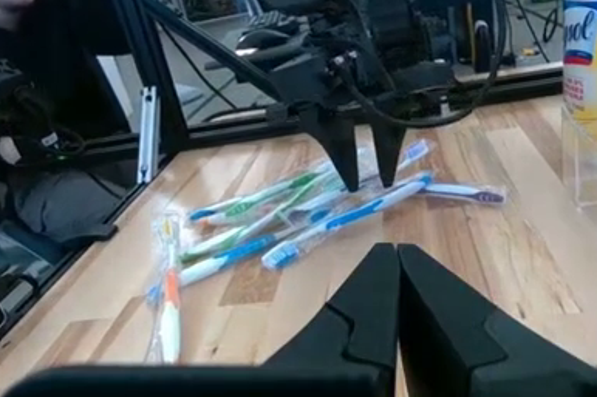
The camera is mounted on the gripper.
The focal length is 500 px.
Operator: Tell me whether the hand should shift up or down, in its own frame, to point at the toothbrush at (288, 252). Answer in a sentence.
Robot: To aim directly at the toothbrush at (288, 252), the end effector must shift, in its own frame, down.
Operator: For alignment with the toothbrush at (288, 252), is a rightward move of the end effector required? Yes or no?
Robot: no
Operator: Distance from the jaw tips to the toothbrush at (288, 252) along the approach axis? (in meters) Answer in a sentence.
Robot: In the gripper's forward direction, the gap from the tips to the toothbrush at (288, 252) measures 0.301 meters.
